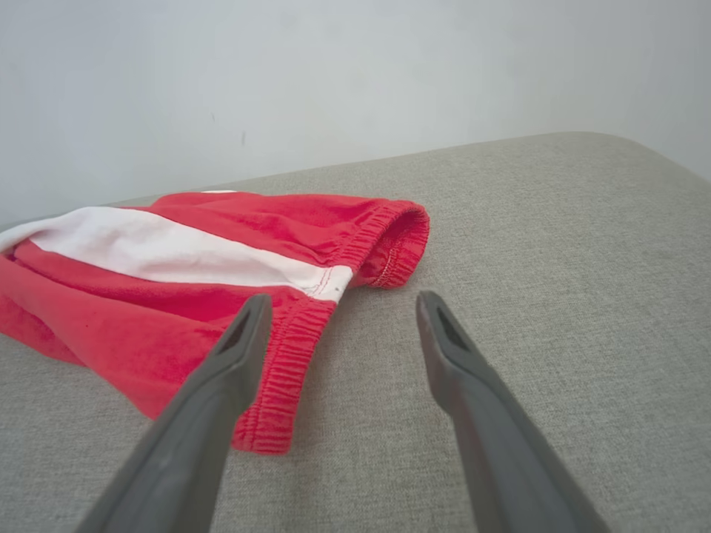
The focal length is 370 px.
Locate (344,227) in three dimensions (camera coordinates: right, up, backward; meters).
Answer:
(-0.006, 0.021, -0.201)

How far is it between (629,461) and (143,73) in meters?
0.611

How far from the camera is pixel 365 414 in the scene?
0.153 metres

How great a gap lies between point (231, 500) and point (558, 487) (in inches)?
4.98

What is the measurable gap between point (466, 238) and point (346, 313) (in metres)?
0.099

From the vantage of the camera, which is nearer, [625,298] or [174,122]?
[625,298]

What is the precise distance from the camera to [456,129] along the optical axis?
52.7cm

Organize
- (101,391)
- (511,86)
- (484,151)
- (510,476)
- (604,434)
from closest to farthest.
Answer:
(510,476) < (604,434) < (101,391) < (484,151) < (511,86)

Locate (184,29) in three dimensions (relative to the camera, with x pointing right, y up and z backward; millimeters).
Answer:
(-208, 289, -459)

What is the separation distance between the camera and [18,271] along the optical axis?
7.65 inches

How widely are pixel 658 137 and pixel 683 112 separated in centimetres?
4.1

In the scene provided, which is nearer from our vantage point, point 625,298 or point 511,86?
point 625,298

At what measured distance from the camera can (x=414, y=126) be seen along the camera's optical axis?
20.66 inches

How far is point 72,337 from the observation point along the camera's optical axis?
0.524ft

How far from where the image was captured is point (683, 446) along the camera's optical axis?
12.7cm

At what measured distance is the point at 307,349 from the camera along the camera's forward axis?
0.151m

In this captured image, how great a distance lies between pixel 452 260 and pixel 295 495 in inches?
6.04

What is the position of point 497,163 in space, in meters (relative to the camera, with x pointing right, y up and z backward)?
(0.130, 0.094, -0.340)

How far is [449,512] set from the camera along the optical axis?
123 millimetres

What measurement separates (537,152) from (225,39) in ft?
1.286

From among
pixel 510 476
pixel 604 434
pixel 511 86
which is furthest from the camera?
pixel 511 86

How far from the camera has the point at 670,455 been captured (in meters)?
0.125

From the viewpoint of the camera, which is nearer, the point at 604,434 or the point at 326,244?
the point at 604,434
